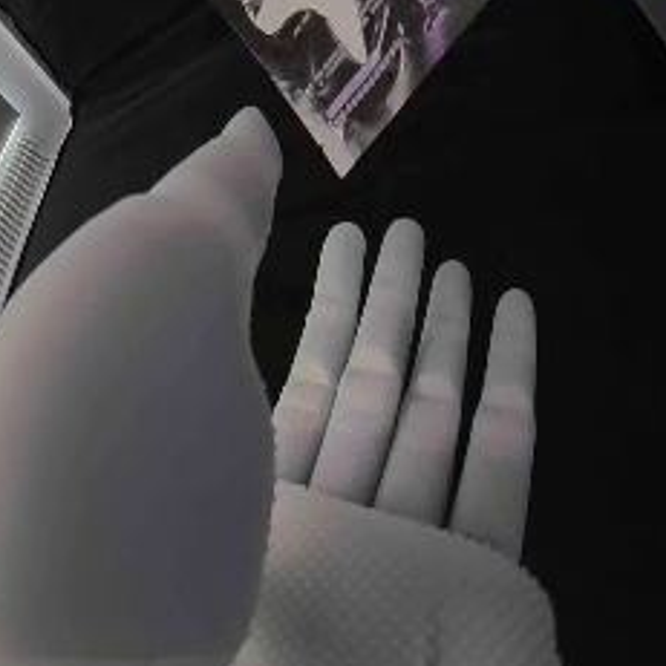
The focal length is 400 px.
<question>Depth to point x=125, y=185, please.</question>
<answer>About 96.0 cm</answer>
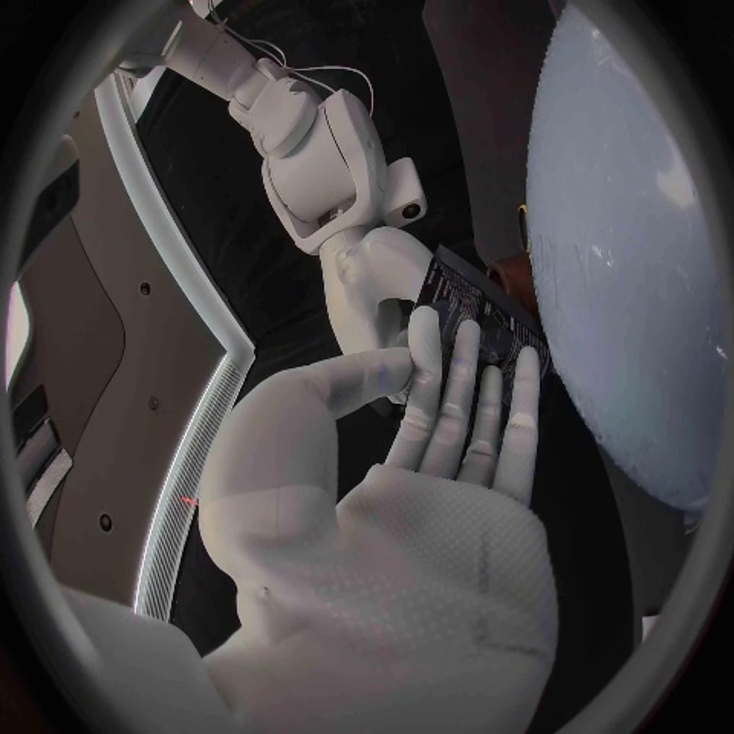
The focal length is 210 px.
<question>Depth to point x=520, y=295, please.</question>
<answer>About 23.4 cm</answer>
